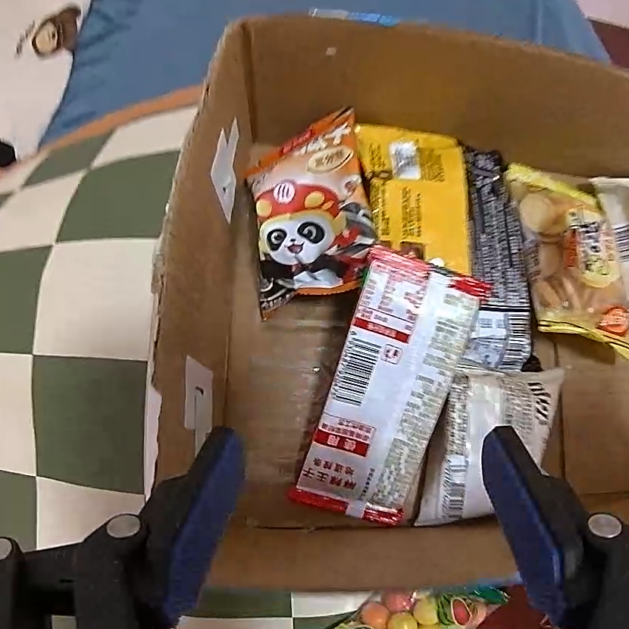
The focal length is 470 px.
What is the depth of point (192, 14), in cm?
78.9
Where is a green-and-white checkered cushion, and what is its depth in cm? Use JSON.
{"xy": [1, 371], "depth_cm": 22.2}
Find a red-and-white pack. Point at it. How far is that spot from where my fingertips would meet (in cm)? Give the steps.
Where the fingertips would meet: pixel (360, 429), depth: about 13.1 cm
Red-and-white pack: pixel (395, 380), depth: about 21.9 cm
Forward = object depth - fingertip depth = 21.9 - 13.1 = 8.8 cm
Right of the fingertips: about 1.7 cm
Down from the fingertips: about -0.1 cm
Straight-line distance = sqrt(forward^2 + right^2 + down^2) = sqrt(8.8^2 + 1.7^2 + (-0.1)^2) = 9.0 cm
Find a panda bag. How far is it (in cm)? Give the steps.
Position in the image: (311, 220)
Edge pixels: (256, 222), (367, 201)
Size in the image = sqrt((367 - 256)^2 + (222 - 201)^2) = 113 px
True size: about 5.8 cm
Distance from the camera = focal length * true size / size in the image = 470 * 5.8 / 113 = 24.1 cm
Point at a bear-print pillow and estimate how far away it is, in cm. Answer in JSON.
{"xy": [1, 47], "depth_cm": 65.6}
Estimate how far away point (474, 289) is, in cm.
21.9
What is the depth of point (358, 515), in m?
0.222
